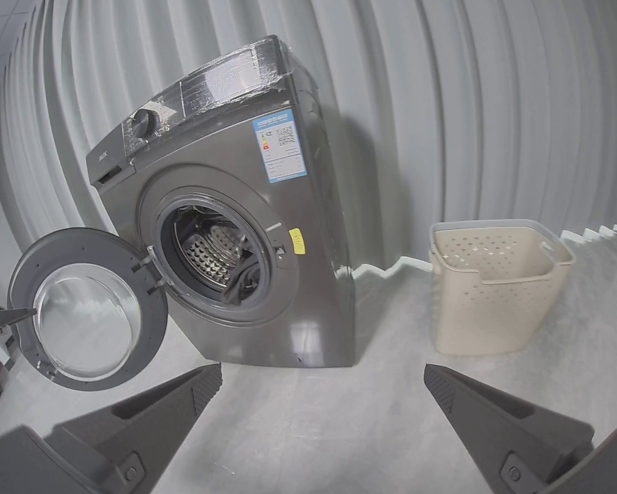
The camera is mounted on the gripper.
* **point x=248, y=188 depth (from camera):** 39.3 cm
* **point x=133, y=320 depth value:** 48.6 cm
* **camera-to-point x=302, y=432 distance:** 48.6 cm
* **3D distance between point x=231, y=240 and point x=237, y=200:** 44.4 cm
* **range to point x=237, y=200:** 41.3 cm
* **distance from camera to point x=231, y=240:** 82.2 cm
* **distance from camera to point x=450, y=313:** 48.7 cm
